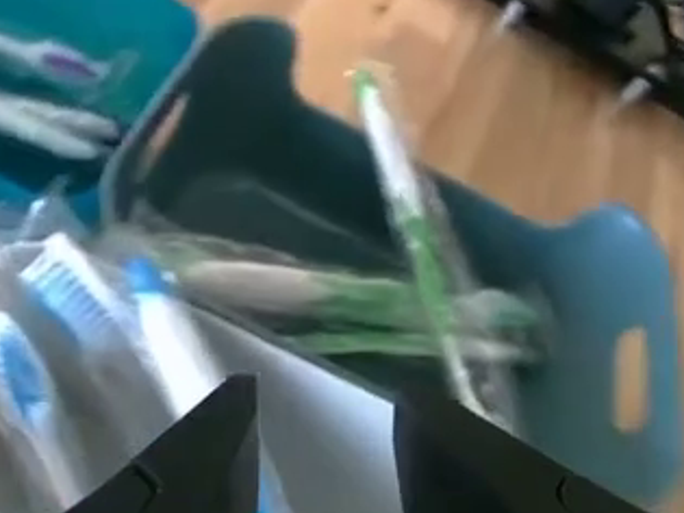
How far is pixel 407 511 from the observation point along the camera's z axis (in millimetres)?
98

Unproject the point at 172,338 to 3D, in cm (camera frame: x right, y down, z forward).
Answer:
(-4.5, 2.1, 18.1)

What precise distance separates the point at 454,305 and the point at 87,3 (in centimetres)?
19.7

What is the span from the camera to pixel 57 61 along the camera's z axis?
289 millimetres

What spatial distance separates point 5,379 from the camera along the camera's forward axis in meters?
0.159

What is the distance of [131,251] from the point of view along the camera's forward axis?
18.3 centimetres

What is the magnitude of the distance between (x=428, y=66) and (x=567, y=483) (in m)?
0.418

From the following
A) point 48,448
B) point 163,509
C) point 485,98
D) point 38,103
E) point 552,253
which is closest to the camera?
point 163,509

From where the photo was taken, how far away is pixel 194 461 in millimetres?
73

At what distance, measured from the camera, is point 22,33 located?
0.286 meters

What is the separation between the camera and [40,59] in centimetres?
28.6

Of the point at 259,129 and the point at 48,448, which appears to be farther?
the point at 259,129

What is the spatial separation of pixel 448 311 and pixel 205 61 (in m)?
0.137

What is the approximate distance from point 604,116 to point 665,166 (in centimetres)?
5.3

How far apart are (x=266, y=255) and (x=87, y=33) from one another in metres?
0.130

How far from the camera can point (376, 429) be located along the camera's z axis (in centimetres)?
20.3

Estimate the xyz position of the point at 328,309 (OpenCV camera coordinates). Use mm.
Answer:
(-6, 20, 268)

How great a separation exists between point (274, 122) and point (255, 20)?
4.6cm

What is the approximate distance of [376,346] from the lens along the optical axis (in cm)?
28.7

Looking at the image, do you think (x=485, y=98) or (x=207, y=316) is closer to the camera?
(x=207, y=316)

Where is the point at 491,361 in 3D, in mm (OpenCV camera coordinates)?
(63, 45, 307)

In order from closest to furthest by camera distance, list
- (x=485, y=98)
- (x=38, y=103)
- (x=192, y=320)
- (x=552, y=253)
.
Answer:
(x=192, y=320) < (x=38, y=103) < (x=552, y=253) < (x=485, y=98)

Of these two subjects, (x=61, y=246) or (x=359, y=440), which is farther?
(x=359, y=440)
